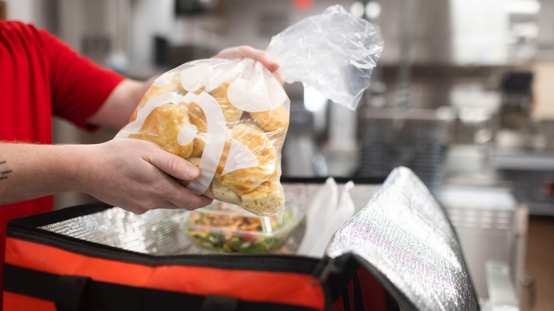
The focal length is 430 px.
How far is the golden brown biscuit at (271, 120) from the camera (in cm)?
61.0
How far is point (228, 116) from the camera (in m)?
0.585
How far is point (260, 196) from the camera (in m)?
0.559
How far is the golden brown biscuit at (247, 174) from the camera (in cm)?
56.1
